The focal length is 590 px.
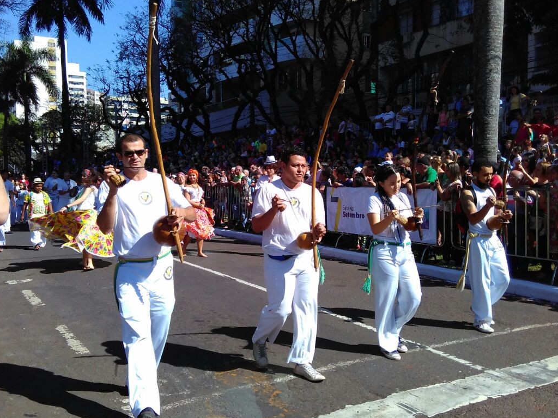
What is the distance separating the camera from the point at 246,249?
13.8m

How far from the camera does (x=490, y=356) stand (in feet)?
17.7

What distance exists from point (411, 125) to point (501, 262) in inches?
503

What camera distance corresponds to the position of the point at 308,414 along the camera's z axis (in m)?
4.17

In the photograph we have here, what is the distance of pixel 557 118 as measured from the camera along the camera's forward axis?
1323cm

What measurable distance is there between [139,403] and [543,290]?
594cm

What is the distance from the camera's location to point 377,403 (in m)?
4.34

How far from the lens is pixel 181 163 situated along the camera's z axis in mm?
31250

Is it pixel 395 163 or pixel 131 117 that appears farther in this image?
pixel 131 117

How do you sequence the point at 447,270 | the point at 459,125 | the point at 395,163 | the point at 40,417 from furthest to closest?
the point at 459,125 > the point at 395,163 > the point at 447,270 > the point at 40,417

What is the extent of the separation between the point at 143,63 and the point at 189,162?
8.90 m

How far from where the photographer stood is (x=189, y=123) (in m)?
39.1

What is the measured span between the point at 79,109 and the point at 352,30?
31207 millimetres

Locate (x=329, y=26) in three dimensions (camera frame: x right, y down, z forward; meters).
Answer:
(2.13, -7.75, 24.94)

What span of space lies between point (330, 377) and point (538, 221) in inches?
210

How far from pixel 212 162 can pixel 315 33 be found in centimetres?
758

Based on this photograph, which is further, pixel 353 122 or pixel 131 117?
pixel 131 117

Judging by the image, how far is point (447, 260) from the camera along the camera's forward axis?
409 inches

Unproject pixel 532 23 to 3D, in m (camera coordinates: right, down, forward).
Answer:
(8.34, -6.13, 19.45)

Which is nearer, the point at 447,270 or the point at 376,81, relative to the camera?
the point at 447,270

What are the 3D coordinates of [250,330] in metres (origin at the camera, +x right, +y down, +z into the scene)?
(-0.31, 1.33, 6.46)

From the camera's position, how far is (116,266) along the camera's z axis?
13.6ft

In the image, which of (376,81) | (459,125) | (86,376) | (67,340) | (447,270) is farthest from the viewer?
(376,81)
